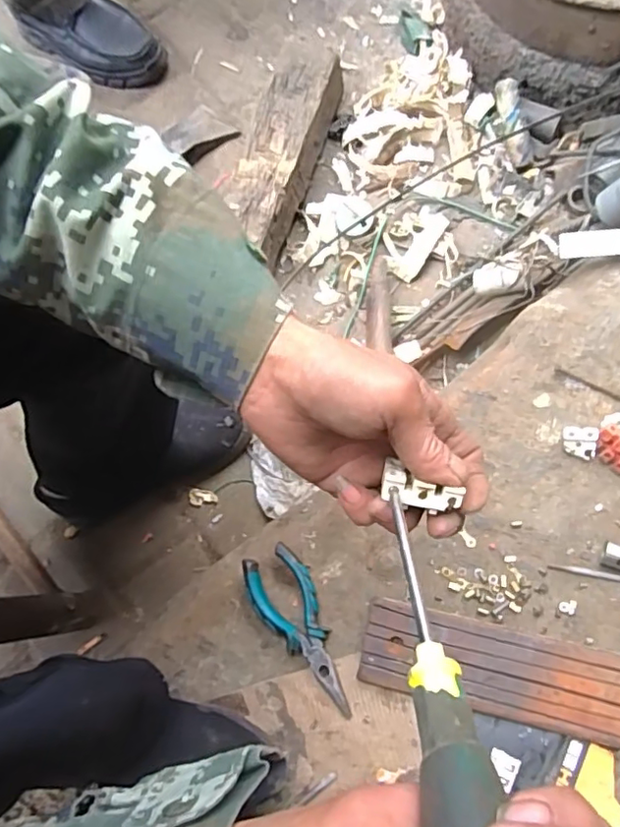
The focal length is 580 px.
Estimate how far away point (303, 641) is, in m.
0.515
